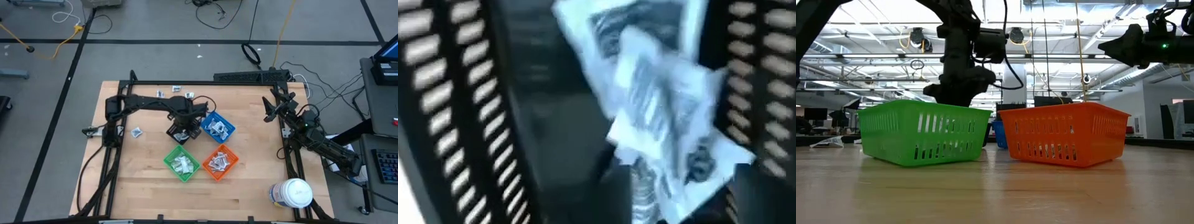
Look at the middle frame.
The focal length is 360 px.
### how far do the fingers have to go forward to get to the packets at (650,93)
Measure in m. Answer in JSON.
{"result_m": 0.017}

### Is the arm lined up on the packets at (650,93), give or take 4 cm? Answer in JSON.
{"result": true}

